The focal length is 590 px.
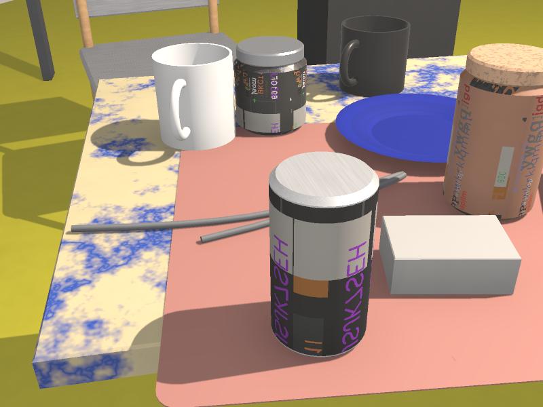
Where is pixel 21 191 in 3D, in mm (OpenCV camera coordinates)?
(-812, -39, 1927)

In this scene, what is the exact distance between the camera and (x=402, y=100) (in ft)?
2.48

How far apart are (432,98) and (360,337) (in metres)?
0.45

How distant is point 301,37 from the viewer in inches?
77.85

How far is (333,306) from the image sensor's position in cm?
36.5

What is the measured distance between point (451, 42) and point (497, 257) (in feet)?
4.71

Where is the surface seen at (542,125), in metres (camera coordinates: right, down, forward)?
(0.221, -0.063, 0.483)

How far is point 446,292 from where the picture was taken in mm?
442

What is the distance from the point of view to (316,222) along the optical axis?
0.33 m

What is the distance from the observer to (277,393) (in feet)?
1.20

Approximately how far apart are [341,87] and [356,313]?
0.51 meters

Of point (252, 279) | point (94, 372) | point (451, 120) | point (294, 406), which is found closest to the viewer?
point (94, 372)

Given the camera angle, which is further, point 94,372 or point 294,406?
point 294,406

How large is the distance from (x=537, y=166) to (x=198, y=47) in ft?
1.29

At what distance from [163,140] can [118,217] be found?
163 mm

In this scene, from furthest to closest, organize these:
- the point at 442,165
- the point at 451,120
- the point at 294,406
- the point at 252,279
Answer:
the point at 294,406 → the point at 451,120 → the point at 442,165 → the point at 252,279

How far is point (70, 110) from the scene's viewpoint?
2.53 metres

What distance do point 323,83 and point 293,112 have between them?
187 mm

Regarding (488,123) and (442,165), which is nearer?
(488,123)

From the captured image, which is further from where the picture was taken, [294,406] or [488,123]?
[294,406]

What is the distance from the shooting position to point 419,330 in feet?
1.35

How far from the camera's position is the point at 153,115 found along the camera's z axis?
2.489 feet

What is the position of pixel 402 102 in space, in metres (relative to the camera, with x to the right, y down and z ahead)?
(0.166, -0.129, 0.752)
